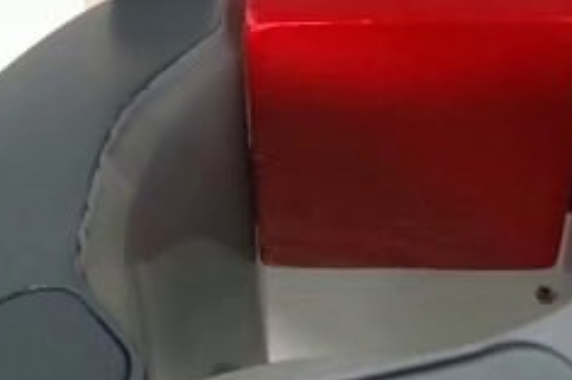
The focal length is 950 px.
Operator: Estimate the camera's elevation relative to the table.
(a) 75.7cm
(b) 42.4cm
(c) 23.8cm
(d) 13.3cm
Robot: (d) 13.3cm
